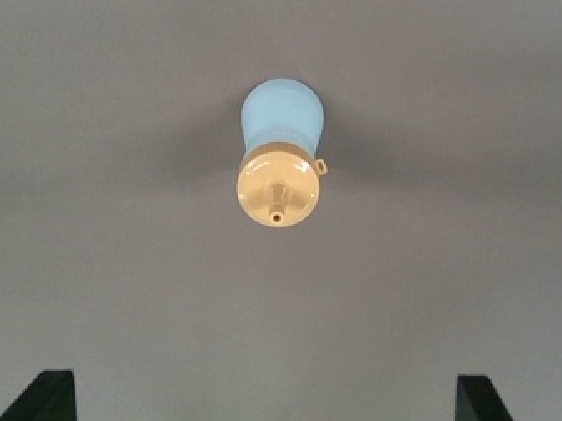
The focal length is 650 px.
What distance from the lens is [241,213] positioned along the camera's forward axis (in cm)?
59.6

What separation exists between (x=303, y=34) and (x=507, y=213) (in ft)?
0.824

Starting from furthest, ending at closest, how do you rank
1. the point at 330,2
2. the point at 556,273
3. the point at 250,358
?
the point at 250,358 → the point at 556,273 → the point at 330,2

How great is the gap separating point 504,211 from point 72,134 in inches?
15.49

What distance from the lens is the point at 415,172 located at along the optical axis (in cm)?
57.7

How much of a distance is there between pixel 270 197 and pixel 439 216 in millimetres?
239

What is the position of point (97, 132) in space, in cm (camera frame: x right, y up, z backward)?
(-15.8, 6.8, -56.5)

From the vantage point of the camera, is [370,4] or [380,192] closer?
[370,4]

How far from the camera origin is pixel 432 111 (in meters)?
0.552

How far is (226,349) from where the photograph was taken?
0.662 meters

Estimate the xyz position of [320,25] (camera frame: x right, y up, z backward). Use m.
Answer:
(0.032, 0.153, -0.522)

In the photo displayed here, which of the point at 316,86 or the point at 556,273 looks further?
the point at 556,273

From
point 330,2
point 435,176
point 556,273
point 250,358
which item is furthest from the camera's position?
point 250,358

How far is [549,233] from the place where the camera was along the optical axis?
0.601 meters

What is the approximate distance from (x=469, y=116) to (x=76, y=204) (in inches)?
14.15

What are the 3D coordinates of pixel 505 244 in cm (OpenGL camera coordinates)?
(21.3, -3.2, -60.7)

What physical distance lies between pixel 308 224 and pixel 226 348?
15.9cm

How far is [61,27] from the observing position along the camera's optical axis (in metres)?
0.526

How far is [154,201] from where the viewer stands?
1.944 ft

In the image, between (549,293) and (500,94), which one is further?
(549,293)

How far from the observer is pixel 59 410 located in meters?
0.149

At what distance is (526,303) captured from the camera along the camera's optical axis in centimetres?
63.4

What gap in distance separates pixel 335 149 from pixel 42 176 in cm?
26.1
